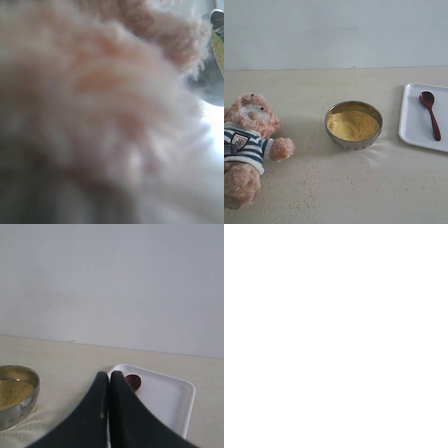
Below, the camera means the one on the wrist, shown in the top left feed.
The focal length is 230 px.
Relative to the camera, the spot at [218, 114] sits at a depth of 37.6 cm.
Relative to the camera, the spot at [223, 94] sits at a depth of 31.3 cm.
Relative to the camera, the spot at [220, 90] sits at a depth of 31.0 cm.
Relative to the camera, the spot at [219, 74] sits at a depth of 29.3 cm.
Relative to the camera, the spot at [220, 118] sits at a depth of 38.0 cm.
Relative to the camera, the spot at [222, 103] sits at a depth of 32.9 cm.
